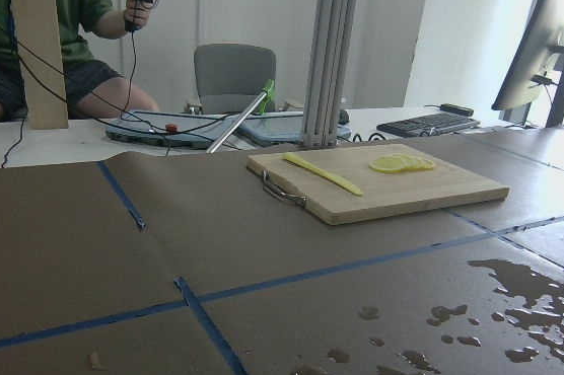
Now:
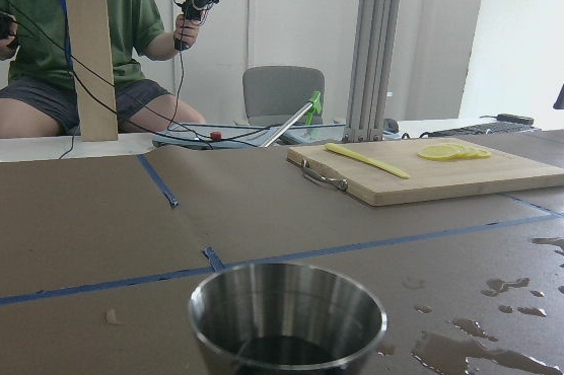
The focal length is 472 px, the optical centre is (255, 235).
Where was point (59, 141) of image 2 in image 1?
[6, 129]
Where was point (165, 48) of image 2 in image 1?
[115, 27]
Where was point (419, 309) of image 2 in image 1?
[374, 342]
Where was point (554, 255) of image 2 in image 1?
[488, 279]
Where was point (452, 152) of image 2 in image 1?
[401, 164]
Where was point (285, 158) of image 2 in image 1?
[245, 166]
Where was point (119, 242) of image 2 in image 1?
[91, 273]
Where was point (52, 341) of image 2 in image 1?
out of view
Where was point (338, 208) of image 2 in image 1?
[298, 228]
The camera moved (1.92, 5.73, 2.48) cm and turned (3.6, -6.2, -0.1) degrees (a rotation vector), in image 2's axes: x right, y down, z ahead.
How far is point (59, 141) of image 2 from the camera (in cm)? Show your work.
Match in image 1: (6, 129)
Lens distortion: small
Corrected for the turn = (6, 129) rotated by (-3.6, 6.2, 0.1) degrees = (71, 164)
Parallax in y = 164 − 141 = 23 px
Pixels from centre = 164 − 235 = -71 px
Depth = (focal length × move down − pixels from centre × move ahead) ÷ parallax = (472 × 5.73 − (-71) × 2.48) ÷ 23 = (2704.56 − (-176.08)) ÷ 23 = 2880.64 ÷ 23 = 125.2 cm
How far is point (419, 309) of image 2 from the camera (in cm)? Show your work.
Match in image 1: (374, 342)
Lens distortion: small
Corrected for the turn = (374, 342) rotated by (-3.6, 6.2, 0.1) degrees = (432, 378)
Parallax in y = 378 − 309 = 69 px
Pixels from centre = 378 − 235 = 143 px
Depth = (focal length × move down − pixels from centre × move ahead) ÷ parallax = (472 × 5.73 − 143 × 2.48) ÷ 69 = (2704.56 − 354.64) ÷ 69 = 2349.92 ÷ 69 = 34.1 cm
